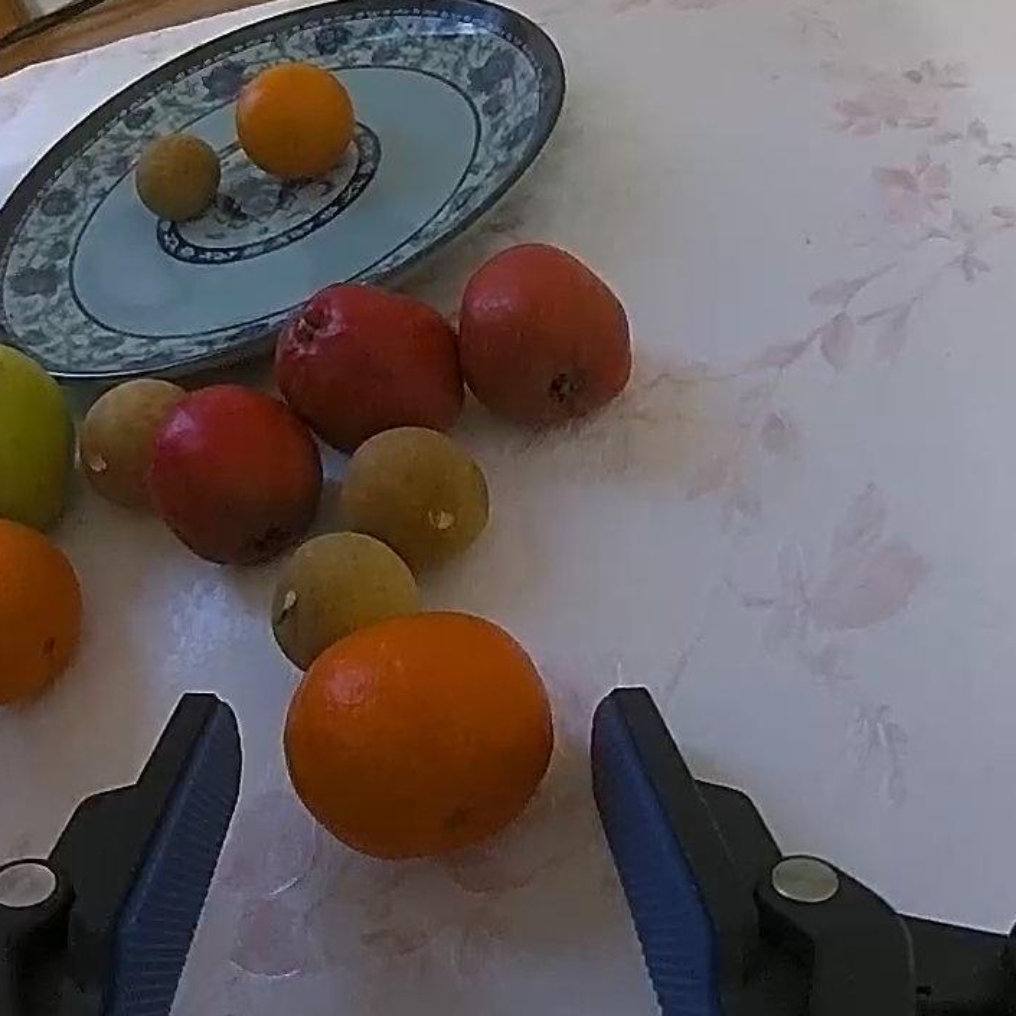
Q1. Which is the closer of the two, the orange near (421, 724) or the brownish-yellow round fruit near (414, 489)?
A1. The orange

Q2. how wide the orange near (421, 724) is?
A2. 3.5 cm

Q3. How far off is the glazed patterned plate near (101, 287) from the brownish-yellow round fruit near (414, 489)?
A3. 13.8 cm

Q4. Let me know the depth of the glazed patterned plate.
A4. 23.5 cm

